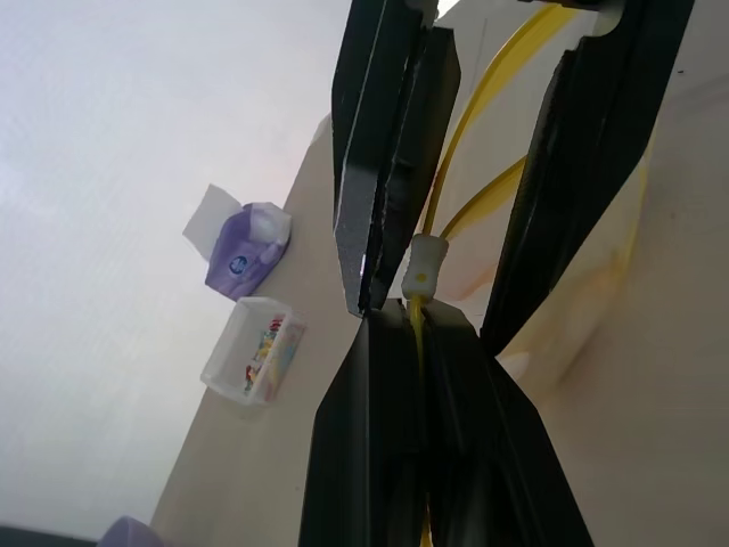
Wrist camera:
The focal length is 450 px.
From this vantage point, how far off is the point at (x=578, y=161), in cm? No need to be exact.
7 centimeters from the camera.
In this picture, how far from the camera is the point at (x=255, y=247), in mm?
The camera is 608 millimeters from the point at (x=255, y=247).
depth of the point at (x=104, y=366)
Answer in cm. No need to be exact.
Roughly 73 centimeters from the viewpoint.
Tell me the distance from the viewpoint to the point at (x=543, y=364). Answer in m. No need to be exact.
It's about 0.21 meters away.
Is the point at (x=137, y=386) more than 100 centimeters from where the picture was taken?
No.
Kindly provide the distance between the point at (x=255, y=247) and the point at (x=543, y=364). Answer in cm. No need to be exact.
Best guess: 47 centimeters.
